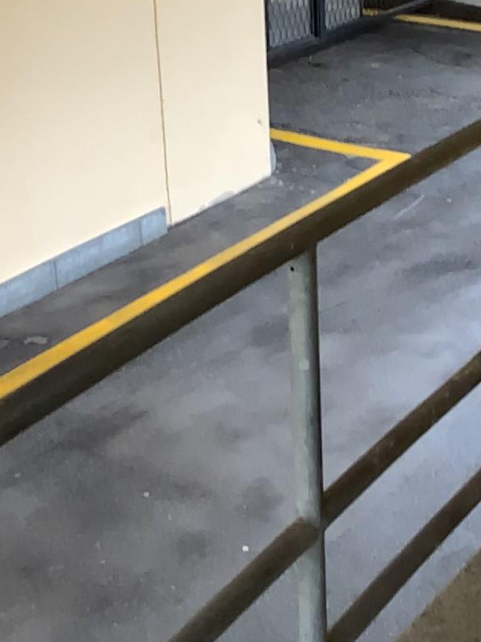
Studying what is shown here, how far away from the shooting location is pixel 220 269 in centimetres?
169

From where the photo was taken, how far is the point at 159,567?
4.13 meters

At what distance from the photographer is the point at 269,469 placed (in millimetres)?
4658

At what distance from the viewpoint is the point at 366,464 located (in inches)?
79.5

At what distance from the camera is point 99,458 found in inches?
189
